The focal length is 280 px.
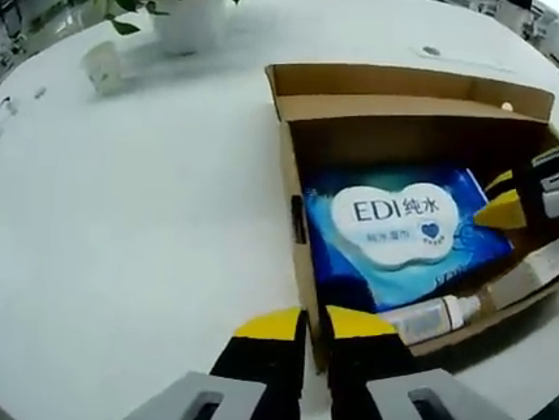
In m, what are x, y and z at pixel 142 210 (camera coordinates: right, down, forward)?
(-0.139, 0.003, 0.254)

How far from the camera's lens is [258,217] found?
0.24 m

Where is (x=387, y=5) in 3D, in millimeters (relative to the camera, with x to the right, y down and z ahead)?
(307, -609, 609)

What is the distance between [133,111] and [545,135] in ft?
1.75

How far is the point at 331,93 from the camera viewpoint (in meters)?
0.31

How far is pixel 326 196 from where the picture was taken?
21.4 centimetres

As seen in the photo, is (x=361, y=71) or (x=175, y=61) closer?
(x=361, y=71)

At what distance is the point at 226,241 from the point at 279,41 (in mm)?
402

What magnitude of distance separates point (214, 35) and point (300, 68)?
25.8cm

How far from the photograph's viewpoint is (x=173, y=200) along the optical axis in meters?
0.26

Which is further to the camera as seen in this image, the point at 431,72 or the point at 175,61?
the point at 175,61

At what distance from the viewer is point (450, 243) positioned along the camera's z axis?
0.18 m

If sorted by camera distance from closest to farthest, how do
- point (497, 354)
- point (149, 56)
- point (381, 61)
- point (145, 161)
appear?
point (497, 354)
point (145, 161)
point (381, 61)
point (149, 56)

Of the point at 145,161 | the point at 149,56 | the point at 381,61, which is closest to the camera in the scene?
the point at 145,161

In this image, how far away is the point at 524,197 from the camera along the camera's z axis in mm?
148

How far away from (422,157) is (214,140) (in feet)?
0.72

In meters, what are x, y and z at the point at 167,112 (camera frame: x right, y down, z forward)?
(-0.157, -0.128, 0.338)

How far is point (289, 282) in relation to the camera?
211 millimetres

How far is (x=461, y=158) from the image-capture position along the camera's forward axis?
0.21 meters

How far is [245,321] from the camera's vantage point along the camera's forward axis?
196 mm

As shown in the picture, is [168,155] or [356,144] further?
[168,155]

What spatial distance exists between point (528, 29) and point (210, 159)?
16.654ft

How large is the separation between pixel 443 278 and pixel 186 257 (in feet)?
0.67
